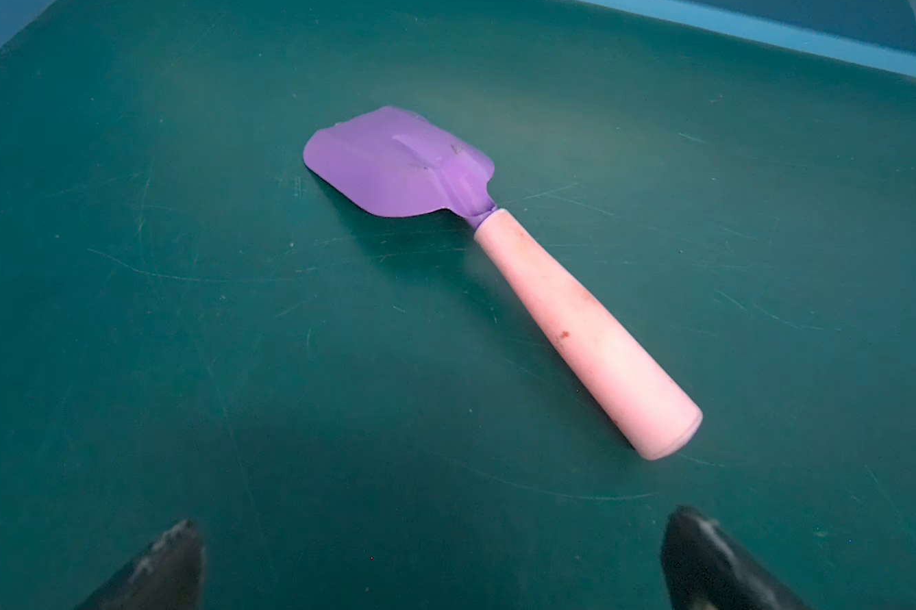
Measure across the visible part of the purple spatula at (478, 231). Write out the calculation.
True size ≈ 19.4 cm
Endpoints: (349, 120), (700, 423)
Size in the image = √((700 − 349)² + (423 − 120)²) = 464 px
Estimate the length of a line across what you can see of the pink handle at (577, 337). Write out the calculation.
True size ≈ 2.2 cm
Endpoints: (560, 353), (608, 311)
Size in the image = √((608 − 560)² + (353 − 311)²) = 64 px
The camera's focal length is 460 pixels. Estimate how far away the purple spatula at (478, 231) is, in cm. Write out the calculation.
Distance = focal length × true size ÷ size in the image = 460 × 19.4 ÷ 464 = 19.2 cm
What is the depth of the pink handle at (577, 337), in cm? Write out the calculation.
Distance = focal length × true size ÷ size in the image = 460 × 2.2 ÷ 64 = 15.8 cm
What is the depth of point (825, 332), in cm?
21.7
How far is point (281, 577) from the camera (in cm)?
13.6
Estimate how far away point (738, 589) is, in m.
0.070
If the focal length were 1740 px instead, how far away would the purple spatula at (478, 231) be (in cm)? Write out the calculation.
Distance = focal length × true size ÷ size in the image = 1740 × 19.4 ÷ 464 = 72.8 cm
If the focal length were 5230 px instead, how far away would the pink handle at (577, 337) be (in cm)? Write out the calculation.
Distance = focal length × true size ÷ size in the image = 5230 × 2.2 ÷ 64 = 179.8 cm
